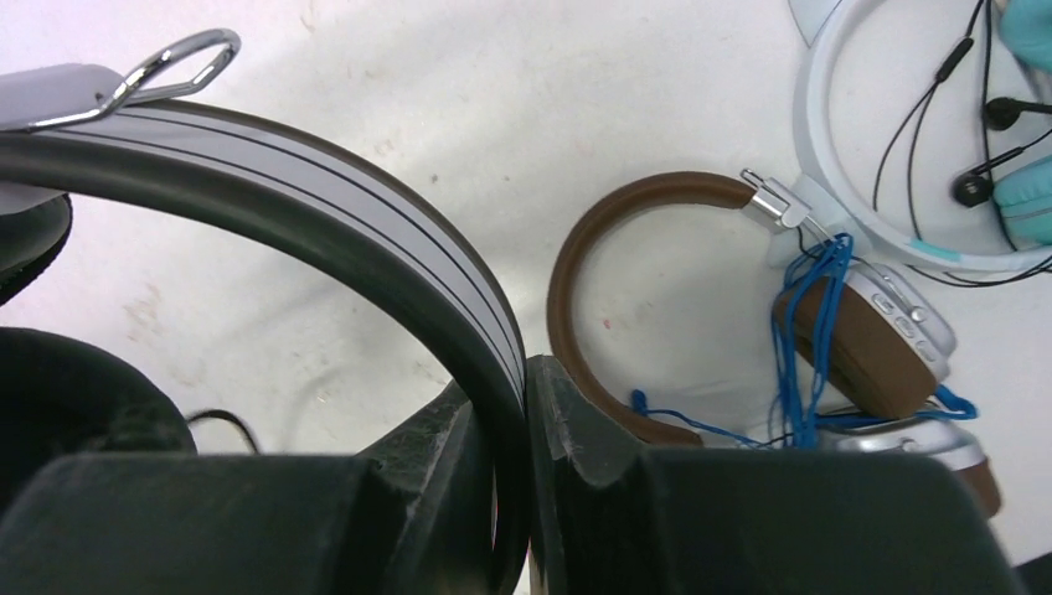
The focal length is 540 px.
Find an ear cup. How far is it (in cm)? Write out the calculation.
Position in the image: (1024, 189)
Edges: (1022, 167), (1022, 238)
Apparent size = 238 − 167 = 71 px
True size ≈ 3.4 cm
Distance from the camera = focal length × true size / apparent size = 540 × 3.4 / 71 = 25.9 cm
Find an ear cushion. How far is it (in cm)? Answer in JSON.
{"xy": [882, 377], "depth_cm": 22.8}
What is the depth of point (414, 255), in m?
0.093
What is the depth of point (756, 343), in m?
0.301
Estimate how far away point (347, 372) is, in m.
0.324
